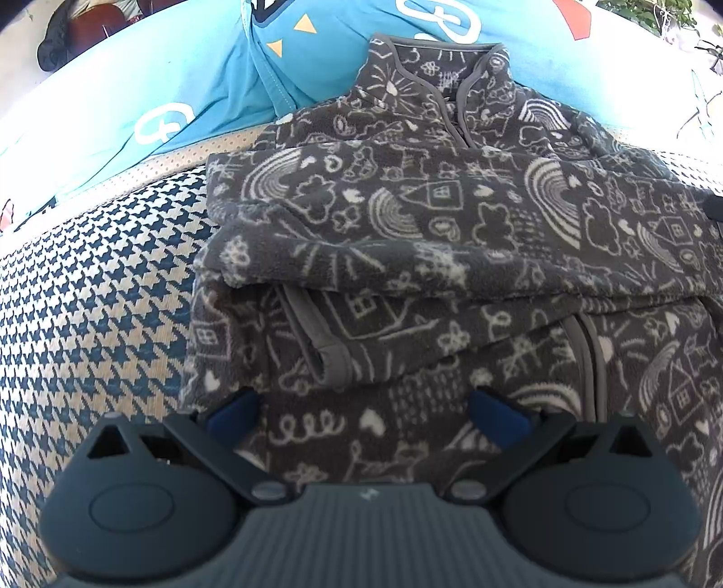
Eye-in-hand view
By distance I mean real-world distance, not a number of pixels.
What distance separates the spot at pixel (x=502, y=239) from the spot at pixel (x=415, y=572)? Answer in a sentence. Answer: The vector from the spot at pixel (x=502, y=239) to the spot at pixel (x=415, y=572) has a length of 16.5 centimetres.
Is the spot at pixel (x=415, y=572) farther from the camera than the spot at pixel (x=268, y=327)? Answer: Nope
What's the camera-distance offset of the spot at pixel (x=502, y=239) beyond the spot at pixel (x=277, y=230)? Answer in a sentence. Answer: Along the optical axis, the spot at pixel (x=502, y=239) is offset behind the spot at pixel (x=277, y=230) by 3.0 centimetres.
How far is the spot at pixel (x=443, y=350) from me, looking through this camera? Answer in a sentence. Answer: In camera coordinates, the spot at pixel (x=443, y=350) has a depth of 14.1 centimetres.
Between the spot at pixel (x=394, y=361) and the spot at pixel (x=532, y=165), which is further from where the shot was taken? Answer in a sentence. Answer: Between the spot at pixel (x=532, y=165) and the spot at pixel (x=394, y=361), the more distant from the lens is the spot at pixel (x=532, y=165).
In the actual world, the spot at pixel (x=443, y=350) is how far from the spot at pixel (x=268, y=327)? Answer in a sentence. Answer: From the spot at pixel (x=443, y=350) to the spot at pixel (x=268, y=327) it is 8.0 centimetres.
